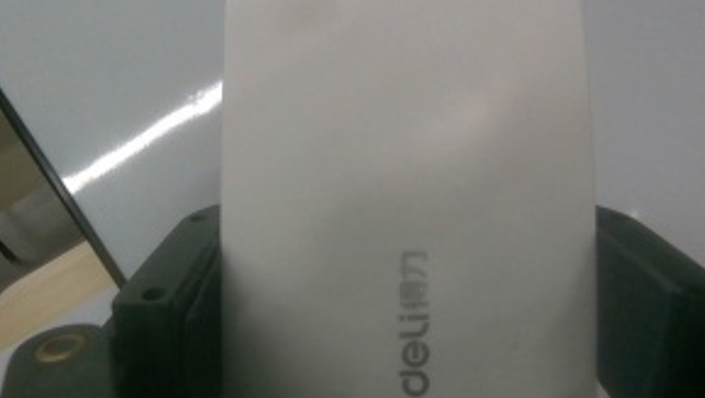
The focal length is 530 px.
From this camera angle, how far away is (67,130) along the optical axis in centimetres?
15.9

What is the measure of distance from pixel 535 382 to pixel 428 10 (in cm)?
6.4

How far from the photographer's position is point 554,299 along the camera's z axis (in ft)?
0.287

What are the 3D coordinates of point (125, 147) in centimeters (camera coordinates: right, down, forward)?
(-6.9, -1.6, 16.1)

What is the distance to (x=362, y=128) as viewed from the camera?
88 mm

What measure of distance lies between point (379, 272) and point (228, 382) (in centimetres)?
3.0

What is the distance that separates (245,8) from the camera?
0.089 meters

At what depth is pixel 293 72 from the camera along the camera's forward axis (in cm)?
8.8

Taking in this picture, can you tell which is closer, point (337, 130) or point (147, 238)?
point (337, 130)

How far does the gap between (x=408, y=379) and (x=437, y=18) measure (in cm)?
6.0

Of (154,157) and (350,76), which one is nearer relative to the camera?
(350,76)

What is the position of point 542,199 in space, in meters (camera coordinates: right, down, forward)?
(0.032, 0.000, 0.088)

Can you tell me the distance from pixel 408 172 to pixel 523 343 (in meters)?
0.034

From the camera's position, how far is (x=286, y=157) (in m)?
0.087

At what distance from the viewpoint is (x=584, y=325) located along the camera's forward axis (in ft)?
0.288

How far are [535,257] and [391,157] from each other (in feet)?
0.095

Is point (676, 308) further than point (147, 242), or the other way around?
point (147, 242)

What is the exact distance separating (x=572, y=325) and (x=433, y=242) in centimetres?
2.7

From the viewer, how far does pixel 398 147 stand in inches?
3.44

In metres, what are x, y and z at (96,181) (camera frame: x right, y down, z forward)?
(-0.077, -0.005, 0.159)

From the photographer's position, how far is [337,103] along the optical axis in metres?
0.088
